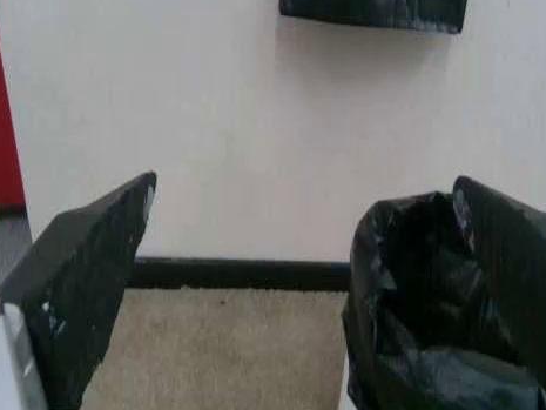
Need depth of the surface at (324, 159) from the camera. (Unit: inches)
26.4 in

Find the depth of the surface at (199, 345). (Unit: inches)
25.7 in

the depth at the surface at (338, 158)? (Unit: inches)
26.5 in

